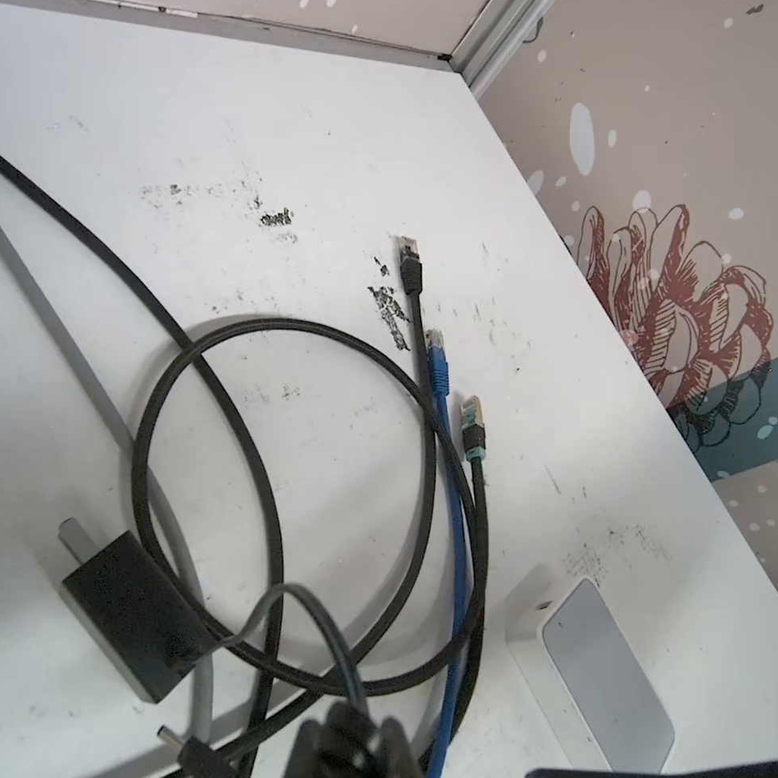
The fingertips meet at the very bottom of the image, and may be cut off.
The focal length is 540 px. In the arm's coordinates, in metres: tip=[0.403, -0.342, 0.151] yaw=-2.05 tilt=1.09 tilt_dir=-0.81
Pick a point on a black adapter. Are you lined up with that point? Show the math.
Black adapter: at (128, 603)
Going straight down, the gripper lands at: (145, 761)
Gap right in the image ~ -0.020 m
Gap up in the image ~ 0.044 m
Image right, in the arm's axes = (cos(yaw), sin(yaw)) = (cos(-2.05), sin(-2.05)) = (-0.461, -0.887)
Image up, in the arm's axes = (-sin(yaw), cos(yaw)) = (0.887, -0.461)
Move = gap right * image right + gap up * image up = -0.020 * (-0.461, -0.887) + 0.044 * (0.887, -0.461) = (0.048, -0.003) m
New position = tip + move = (0.403, -0.342) + (0.048, -0.003) = (0.451, -0.345) m
Distance to move = sqrt(0.048**2 + (-0.003)**2) = 0.048 m
Lined up (within 0.02 m)? 0.048 >= 0.02, so no
